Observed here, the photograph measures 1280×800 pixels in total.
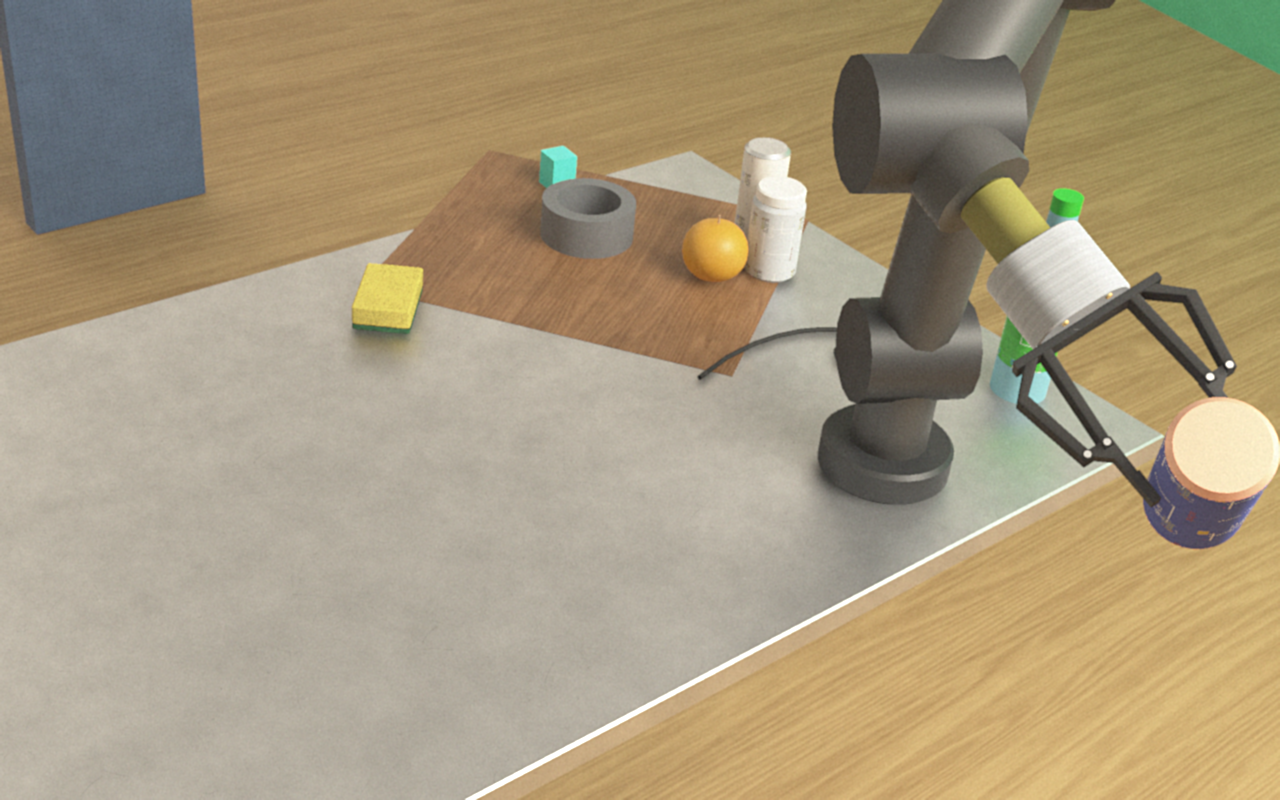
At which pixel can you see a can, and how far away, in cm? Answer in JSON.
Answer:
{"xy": [1211, 472], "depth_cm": 96.2}

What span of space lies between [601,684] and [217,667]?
30.6 centimetres

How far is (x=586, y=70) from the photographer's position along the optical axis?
4.406 m

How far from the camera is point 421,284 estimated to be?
1.761 meters

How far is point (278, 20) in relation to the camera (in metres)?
4.510

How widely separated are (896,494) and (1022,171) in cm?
47.3

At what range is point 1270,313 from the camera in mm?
3607

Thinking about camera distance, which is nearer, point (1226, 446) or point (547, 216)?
point (1226, 446)

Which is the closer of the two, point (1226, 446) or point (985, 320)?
point (1226, 446)

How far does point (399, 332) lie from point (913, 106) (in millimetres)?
764

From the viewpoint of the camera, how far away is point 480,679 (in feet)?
4.232

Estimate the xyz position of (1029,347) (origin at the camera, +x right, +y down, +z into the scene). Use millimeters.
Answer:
(401, -54, 1653)

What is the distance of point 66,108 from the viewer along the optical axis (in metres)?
3.321

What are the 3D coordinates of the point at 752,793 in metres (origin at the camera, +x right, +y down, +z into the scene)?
(0.161, 0.565, 2.306)

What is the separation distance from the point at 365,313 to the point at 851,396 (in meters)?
0.528

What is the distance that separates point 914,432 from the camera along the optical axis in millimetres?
1513

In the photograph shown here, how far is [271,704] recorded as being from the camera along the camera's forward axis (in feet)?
4.095

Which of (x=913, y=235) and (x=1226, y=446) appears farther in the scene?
(x=913, y=235)
